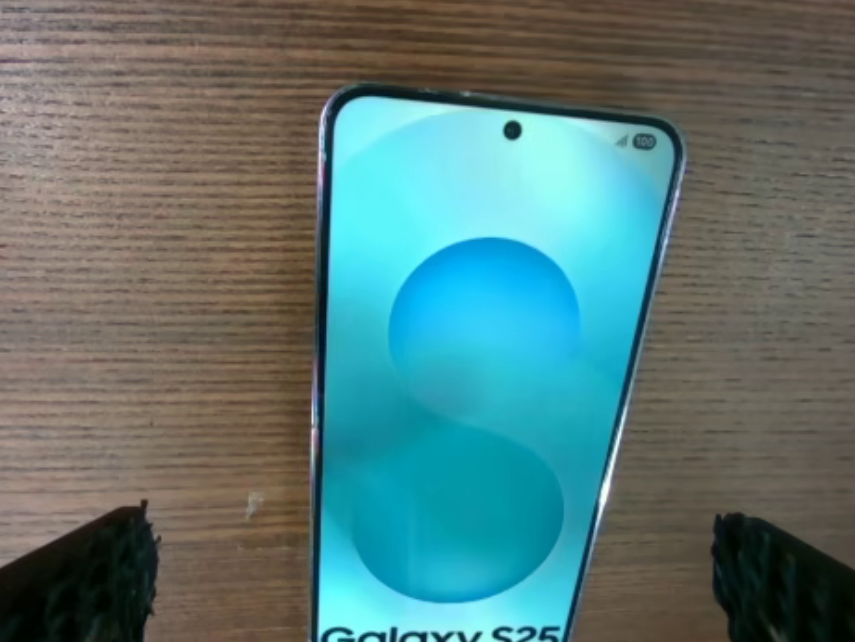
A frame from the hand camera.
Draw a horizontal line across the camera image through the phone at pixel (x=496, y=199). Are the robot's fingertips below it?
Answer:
yes
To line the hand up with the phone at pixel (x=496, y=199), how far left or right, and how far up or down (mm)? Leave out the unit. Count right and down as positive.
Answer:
(11, -43)
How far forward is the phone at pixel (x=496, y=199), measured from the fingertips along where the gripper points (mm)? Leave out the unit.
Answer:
47
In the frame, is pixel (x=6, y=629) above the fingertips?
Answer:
no
